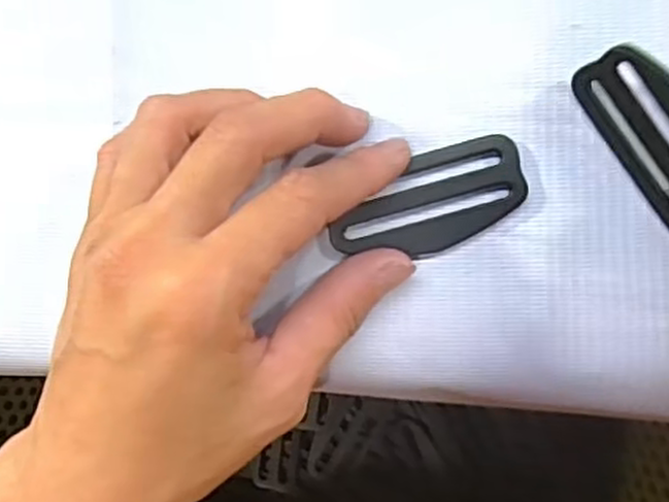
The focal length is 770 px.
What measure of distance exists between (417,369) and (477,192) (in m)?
0.056

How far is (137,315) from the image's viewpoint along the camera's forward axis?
0.184 meters

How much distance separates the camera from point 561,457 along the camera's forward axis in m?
0.407

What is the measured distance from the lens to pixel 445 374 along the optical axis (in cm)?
23.9

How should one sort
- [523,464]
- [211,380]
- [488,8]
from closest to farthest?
[211,380] < [488,8] < [523,464]

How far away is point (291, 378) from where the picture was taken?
0.210 meters

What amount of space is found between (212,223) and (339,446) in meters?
0.241

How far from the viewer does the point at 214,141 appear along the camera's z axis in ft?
0.644

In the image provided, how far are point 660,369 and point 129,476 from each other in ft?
0.502

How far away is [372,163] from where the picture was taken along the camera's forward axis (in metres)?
0.217

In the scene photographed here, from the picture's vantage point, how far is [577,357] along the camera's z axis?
0.774ft

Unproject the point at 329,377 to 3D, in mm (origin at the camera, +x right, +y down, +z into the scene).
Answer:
(-2, 39, 241)

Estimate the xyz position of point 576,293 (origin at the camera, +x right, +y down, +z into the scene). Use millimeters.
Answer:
(70, 12, 234)

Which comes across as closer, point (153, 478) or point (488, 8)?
point (153, 478)

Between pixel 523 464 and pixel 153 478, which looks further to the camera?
pixel 523 464

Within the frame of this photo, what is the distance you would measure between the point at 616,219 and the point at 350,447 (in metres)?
0.222

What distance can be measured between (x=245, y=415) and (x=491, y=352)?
0.078 meters

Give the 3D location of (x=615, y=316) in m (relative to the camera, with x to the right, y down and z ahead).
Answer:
(0.081, 0.019, 0.234)

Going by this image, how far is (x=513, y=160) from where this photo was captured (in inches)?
9.09

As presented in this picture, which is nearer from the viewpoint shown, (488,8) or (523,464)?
(488,8)

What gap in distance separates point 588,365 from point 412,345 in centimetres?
5.1

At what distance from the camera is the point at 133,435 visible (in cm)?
19.0

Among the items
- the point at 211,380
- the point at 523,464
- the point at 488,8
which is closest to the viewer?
the point at 211,380
